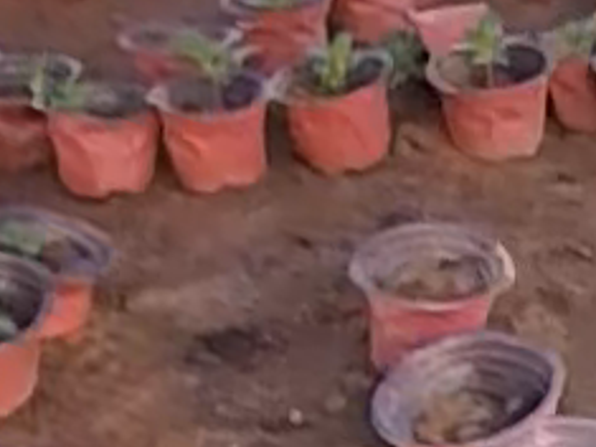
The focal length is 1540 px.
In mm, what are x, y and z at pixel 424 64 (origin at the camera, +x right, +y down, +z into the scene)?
(107, -133, 1306)

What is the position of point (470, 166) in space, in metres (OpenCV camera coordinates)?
(0.140, -0.047, 1.248)

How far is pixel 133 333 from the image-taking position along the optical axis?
3.515ft

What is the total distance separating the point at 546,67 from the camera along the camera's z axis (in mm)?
1235

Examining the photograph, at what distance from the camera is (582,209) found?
1158 millimetres

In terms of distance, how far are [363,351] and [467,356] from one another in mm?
140

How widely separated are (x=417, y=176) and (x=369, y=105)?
7.8cm

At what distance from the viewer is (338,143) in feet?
3.989

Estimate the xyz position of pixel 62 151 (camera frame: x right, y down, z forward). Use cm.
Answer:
(-18.0, -5.5, 123.2)

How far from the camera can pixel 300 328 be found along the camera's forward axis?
103.9 cm

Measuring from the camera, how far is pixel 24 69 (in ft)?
4.353

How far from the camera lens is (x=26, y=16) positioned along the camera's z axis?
1773mm

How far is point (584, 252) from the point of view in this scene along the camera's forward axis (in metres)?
1.099

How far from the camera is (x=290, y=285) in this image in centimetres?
112.1
